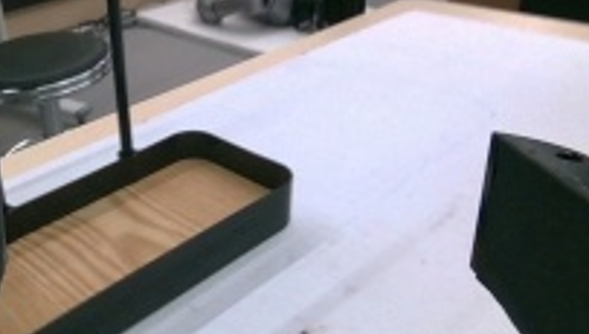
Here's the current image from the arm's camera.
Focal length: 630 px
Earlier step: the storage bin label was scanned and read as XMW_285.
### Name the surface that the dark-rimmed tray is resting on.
The white tabletop

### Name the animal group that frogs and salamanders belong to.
Amphibians

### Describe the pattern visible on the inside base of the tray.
It has a light brown wood grain with wavy darker lines.

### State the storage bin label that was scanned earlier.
The storage bin label was XMW_285.

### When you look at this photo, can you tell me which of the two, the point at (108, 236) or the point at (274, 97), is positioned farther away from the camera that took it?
the point at (274, 97)

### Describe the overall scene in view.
A white work surface with a light wood edge fills most of the view, holding a dark-rimmed tray on the left. A dark angular object juts in from the right. In the background there is a round stool with a dark seat and a blurry pale surface with some objects on it.

